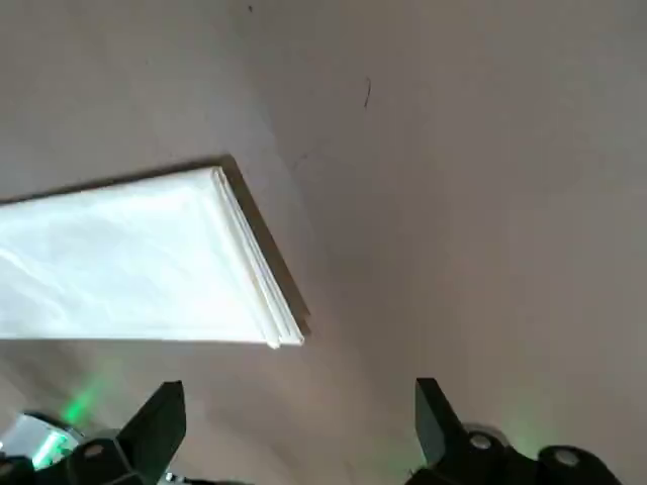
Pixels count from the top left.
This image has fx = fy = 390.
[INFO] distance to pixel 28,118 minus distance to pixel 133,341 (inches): -9
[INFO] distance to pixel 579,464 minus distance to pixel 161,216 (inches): -13
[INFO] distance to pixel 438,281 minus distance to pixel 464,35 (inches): 5
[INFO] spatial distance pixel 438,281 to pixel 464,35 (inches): 8
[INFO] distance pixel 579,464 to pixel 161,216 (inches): 16
